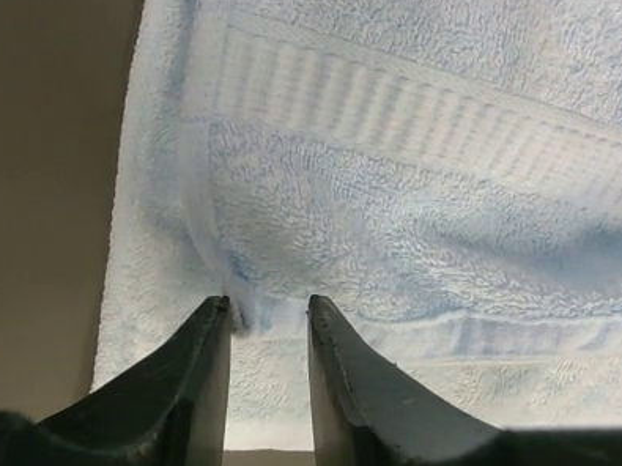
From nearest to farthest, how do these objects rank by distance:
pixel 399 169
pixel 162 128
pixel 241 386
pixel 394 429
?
pixel 394 429 → pixel 162 128 → pixel 399 169 → pixel 241 386

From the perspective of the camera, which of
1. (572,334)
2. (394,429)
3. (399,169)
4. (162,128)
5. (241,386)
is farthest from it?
(572,334)

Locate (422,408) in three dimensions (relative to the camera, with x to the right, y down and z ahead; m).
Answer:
(0.015, 0.023, 0.083)

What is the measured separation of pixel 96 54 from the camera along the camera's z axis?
0.414ft

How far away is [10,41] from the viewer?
4.71 inches

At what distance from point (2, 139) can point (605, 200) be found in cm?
16.6

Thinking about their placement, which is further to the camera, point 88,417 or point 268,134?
point 268,134

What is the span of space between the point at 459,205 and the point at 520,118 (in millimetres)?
28

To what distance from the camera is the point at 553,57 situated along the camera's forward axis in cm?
15.8

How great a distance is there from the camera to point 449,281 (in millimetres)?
184

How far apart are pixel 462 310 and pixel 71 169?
0.121 metres

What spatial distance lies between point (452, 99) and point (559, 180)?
47 millimetres

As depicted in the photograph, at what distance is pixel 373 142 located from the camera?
0.154 metres

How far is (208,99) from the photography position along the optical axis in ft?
0.446

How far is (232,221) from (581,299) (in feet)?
0.397

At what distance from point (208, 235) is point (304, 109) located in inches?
1.54

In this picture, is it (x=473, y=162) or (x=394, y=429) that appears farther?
(x=473, y=162)

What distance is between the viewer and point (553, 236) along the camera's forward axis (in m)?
0.191

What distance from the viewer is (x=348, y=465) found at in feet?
0.222

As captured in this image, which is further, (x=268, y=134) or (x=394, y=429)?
(x=268, y=134)

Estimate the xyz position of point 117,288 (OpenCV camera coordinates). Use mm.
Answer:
(-49, 14, 153)

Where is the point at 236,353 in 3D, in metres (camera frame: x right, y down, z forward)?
(-0.021, 0.034, 0.174)

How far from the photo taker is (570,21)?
0.510 feet
